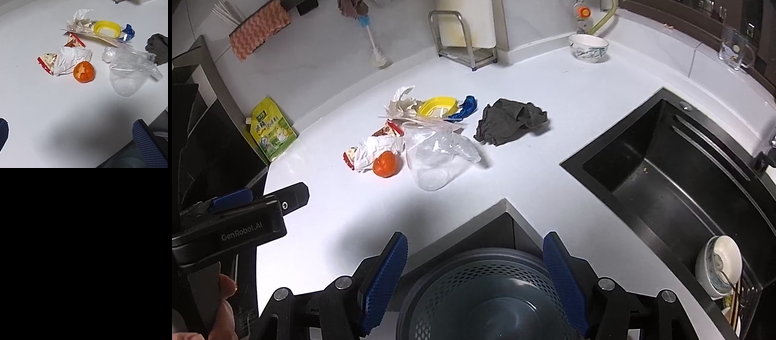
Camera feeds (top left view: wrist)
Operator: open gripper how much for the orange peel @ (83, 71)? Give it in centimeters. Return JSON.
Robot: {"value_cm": 4.4}
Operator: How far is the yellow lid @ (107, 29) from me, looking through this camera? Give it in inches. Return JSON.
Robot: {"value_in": 16.5}
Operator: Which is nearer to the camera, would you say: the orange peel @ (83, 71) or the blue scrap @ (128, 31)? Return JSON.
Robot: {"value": "orange peel"}
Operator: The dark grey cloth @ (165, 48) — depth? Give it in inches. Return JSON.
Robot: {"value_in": 12.3}
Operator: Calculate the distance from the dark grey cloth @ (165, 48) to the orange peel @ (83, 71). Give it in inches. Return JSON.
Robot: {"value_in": 8.1}
